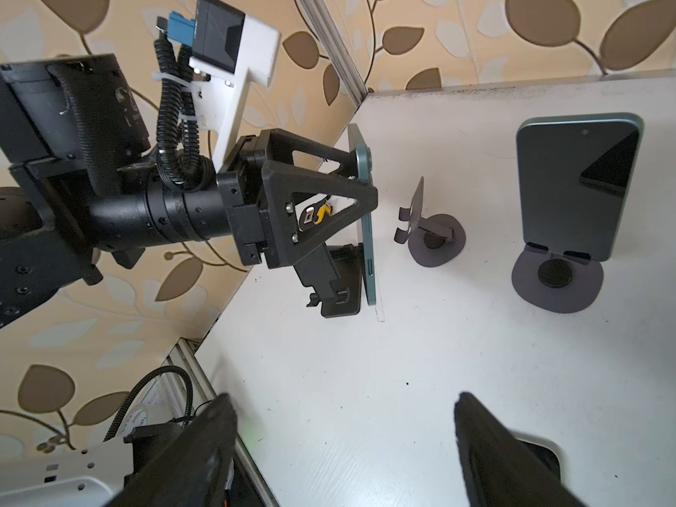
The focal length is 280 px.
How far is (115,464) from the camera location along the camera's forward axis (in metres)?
0.320

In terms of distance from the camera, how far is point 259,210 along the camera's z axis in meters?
0.182

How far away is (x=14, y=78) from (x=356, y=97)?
724 mm

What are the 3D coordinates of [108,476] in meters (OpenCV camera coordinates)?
(-0.239, 0.217, 0.308)

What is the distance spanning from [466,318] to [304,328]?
0.848 feet

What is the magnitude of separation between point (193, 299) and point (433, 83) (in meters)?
0.704

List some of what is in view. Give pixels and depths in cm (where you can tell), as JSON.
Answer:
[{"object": "empty stand", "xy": [429, 233], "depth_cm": 43.3}, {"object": "phone", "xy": [366, 245]}]

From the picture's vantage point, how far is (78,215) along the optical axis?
196 mm

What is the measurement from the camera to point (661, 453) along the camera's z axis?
0.751ft

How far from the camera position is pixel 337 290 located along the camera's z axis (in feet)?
1.421

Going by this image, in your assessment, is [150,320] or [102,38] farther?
[150,320]

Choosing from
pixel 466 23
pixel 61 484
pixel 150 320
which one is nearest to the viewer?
pixel 61 484

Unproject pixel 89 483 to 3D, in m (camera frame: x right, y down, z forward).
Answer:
(-0.248, 0.215, 0.296)

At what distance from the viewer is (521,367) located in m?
0.304

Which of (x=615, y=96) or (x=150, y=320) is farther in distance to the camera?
(x=150, y=320)

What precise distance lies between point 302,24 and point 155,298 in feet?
2.114

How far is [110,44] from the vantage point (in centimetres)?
44.4

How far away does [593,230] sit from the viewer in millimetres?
240
